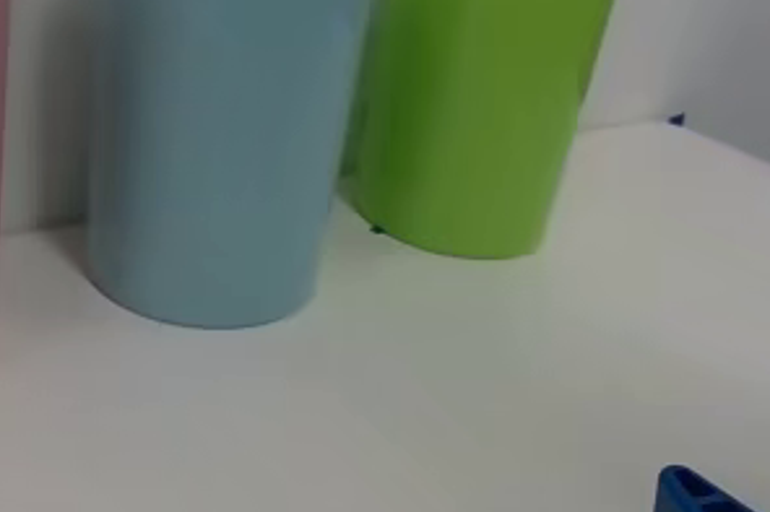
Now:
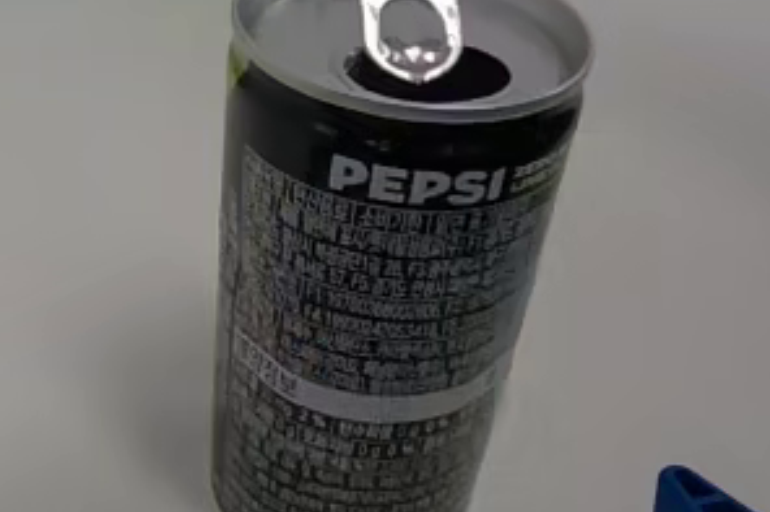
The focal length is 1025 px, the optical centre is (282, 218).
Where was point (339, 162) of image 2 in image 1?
out of view
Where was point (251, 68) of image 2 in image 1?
out of view
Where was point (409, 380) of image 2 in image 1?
out of view
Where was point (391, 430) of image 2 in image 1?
out of view
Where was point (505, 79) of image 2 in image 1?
out of view
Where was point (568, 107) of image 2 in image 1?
out of view
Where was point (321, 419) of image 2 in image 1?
out of view
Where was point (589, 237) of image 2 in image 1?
out of view
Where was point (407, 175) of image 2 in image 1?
out of view
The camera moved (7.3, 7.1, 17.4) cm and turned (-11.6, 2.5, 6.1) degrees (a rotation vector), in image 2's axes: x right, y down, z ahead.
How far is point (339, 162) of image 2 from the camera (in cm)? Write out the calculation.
In image 1: out of view, so can't triangulate
Depth by eye ≈ 13.5 cm
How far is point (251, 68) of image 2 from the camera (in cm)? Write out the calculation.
In image 1: out of view, so can't triangulate
Depth by eye ≈ 14.0 cm
